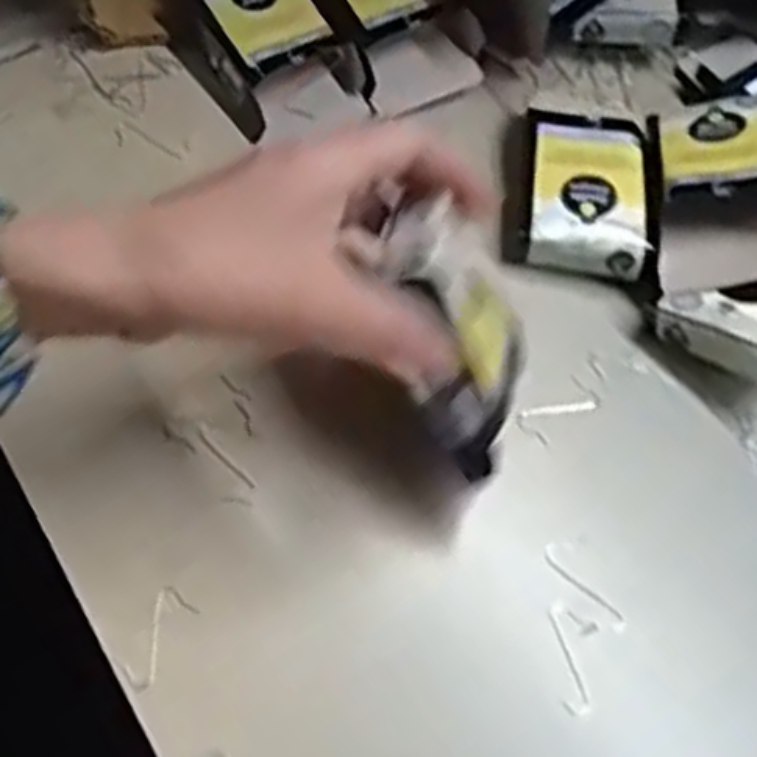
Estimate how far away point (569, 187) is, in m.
0.464
